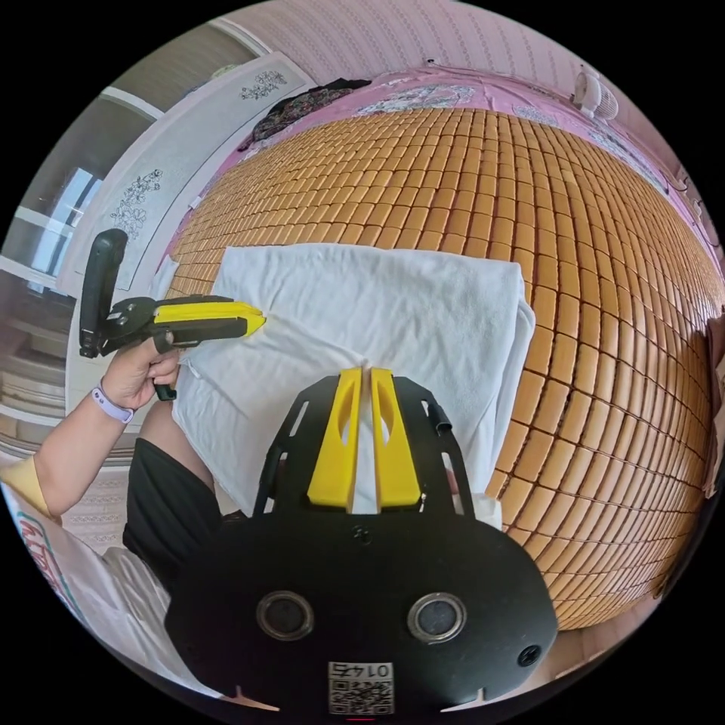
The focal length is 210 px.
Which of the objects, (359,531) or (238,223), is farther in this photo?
(238,223)

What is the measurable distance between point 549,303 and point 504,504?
17.6cm

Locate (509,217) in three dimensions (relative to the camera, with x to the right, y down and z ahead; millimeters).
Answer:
(160, -167, 163)

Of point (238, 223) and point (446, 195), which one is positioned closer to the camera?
point (446, 195)

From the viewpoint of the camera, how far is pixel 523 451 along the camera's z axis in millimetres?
132

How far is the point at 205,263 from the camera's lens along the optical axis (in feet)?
1.240

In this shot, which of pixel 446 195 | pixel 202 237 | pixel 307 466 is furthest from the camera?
pixel 202 237

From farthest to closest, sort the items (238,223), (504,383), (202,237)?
(202,237)
(238,223)
(504,383)

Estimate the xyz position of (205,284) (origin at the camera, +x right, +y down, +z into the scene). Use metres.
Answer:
(-0.328, -0.178, 0.348)

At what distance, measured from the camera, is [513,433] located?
13.9cm

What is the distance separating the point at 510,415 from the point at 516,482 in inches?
2.20

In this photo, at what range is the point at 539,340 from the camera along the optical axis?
0.457 ft

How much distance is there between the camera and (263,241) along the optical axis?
0.295m

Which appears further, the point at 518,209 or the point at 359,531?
the point at 518,209

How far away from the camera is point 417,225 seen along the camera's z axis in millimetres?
202

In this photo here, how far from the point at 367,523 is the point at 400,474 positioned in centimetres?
2.1

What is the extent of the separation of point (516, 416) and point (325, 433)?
149 mm

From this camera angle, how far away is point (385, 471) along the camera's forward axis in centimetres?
6.5

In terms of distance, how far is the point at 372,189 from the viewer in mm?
234

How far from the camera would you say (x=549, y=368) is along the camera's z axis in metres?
0.133

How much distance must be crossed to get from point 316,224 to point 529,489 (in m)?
0.388

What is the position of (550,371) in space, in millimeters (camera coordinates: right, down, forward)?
(152, 1, 132)

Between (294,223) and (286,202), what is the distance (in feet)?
0.270
